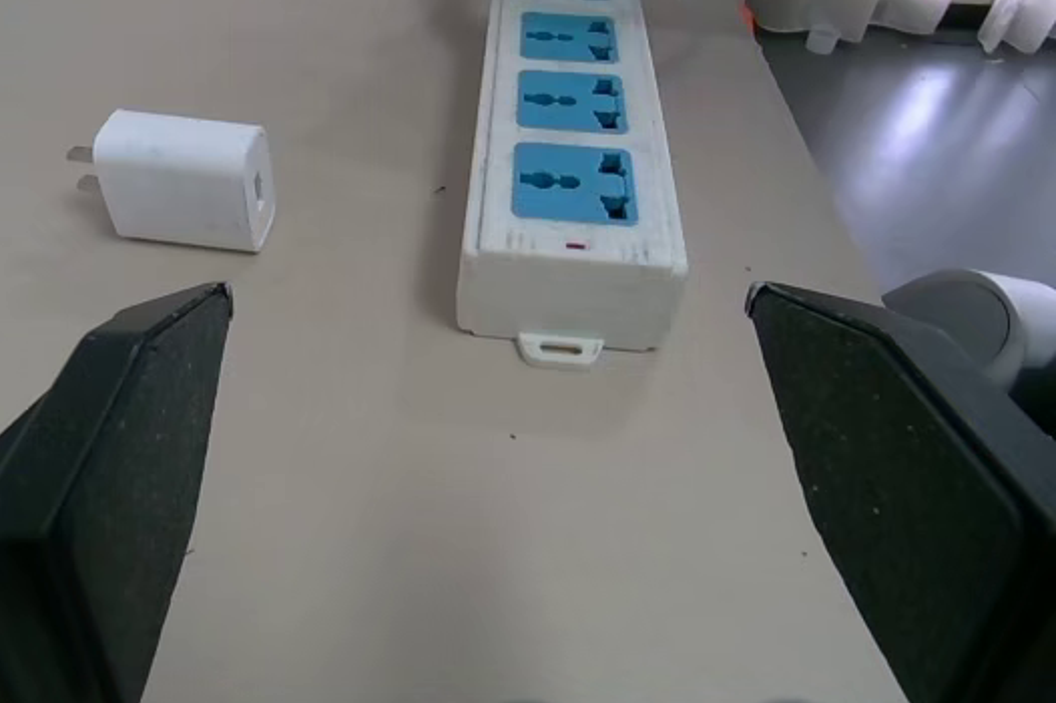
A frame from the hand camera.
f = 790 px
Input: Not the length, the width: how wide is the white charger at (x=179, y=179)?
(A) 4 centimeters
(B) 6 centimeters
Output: A
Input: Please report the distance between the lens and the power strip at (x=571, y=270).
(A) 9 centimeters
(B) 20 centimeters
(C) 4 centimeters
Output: B
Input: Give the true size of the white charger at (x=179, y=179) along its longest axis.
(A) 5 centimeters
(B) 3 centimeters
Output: A
